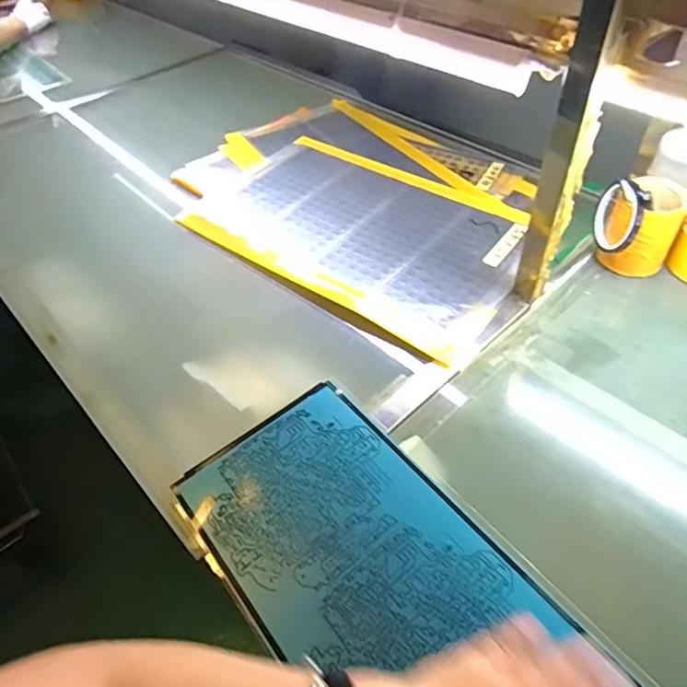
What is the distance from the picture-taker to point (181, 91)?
1.249 metres

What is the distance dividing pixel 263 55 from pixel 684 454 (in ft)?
4.021

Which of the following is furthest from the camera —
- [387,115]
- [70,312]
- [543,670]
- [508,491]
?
[387,115]

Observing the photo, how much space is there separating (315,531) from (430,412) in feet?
0.598

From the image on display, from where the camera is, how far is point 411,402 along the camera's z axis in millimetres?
585

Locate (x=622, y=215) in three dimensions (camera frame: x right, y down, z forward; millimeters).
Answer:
(351, -160, 656)

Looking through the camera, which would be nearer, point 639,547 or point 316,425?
point 639,547

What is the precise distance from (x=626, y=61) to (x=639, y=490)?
40.2 cm

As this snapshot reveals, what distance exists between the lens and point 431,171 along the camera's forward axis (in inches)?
35.11

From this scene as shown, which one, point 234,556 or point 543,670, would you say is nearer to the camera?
point 543,670

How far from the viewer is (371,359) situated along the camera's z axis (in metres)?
0.623

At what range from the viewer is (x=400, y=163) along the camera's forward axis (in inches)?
36.54

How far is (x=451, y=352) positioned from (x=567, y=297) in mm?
190

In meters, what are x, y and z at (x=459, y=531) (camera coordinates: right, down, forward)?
(0.109, 0.176, 0.487)

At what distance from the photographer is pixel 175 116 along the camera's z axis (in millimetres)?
1280

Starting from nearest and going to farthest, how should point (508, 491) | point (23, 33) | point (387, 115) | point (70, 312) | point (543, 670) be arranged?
point (543, 670)
point (508, 491)
point (70, 312)
point (387, 115)
point (23, 33)

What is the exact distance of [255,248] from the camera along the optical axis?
776 millimetres

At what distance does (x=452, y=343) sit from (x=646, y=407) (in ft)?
0.720

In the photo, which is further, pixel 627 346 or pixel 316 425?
pixel 627 346

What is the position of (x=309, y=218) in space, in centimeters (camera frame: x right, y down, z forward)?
(-5.2, -19.4, 81.1)

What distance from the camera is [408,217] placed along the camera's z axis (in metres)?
0.792

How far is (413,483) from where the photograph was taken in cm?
52.0

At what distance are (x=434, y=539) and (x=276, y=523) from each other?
149 mm
